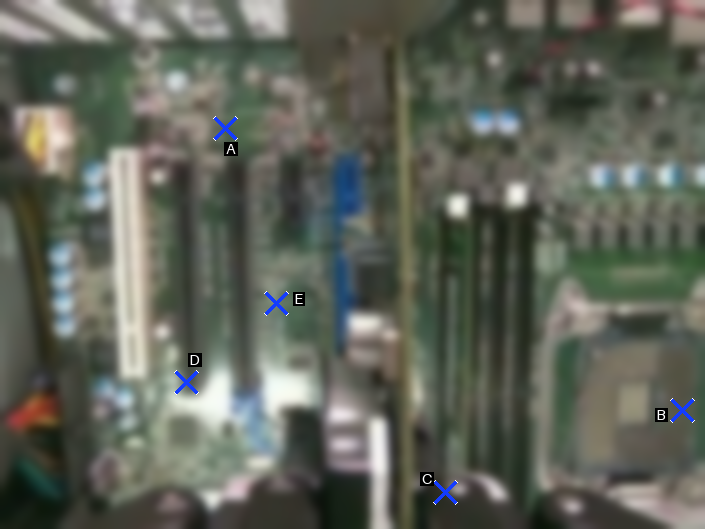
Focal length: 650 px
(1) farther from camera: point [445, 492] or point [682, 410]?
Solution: Point [682, 410]
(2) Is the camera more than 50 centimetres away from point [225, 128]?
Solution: Nope
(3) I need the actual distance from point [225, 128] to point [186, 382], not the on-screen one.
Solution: 9.9 centimetres
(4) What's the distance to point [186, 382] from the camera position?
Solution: 25.1 centimetres
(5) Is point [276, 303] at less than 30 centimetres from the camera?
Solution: Yep
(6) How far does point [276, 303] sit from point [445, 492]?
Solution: 15.3 centimetres
